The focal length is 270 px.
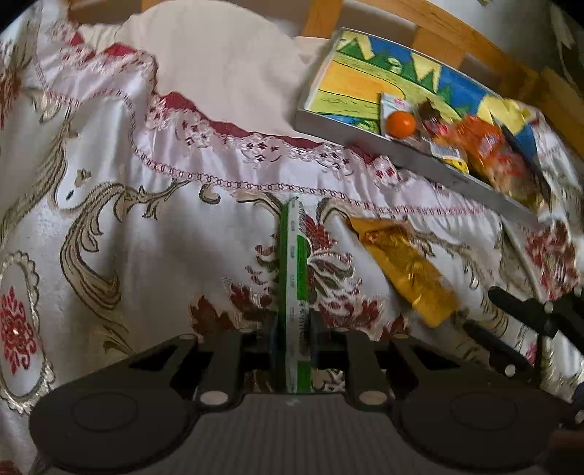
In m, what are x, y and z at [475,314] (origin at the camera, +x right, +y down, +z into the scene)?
(0.158, 0.053, 0.192)

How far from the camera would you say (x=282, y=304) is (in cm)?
14.9

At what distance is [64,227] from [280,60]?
33.5cm

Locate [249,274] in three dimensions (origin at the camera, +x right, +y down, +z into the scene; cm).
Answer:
(-2.9, 1.4, 17.6)

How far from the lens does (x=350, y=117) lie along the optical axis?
0.282 m

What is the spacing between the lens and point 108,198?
0.458ft

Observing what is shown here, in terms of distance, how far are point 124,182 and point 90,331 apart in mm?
107

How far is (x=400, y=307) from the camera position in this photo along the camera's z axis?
190 mm

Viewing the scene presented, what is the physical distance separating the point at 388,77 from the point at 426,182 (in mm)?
198

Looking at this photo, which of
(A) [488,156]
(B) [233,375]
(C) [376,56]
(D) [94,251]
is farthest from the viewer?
(C) [376,56]

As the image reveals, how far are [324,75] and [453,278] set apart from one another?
29.5cm

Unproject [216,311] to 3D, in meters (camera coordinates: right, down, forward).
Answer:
(-0.048, 0.036, 0.159)

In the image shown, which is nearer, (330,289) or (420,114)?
(330,289)

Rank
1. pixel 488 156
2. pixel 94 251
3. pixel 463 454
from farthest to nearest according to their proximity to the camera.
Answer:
pixel 488 156 → pixel 94 251 → pixel 463 454

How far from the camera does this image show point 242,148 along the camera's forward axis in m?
0.235

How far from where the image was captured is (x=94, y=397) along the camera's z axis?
48 mm

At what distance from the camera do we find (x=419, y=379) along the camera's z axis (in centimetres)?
6.3

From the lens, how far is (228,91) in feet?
0.859

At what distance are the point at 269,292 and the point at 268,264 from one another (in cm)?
1.9

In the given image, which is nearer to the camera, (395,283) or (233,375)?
(233,375)

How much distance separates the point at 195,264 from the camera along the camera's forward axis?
172mm

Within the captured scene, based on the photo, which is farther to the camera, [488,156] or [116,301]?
[488,156]

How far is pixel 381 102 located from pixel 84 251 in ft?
1.117
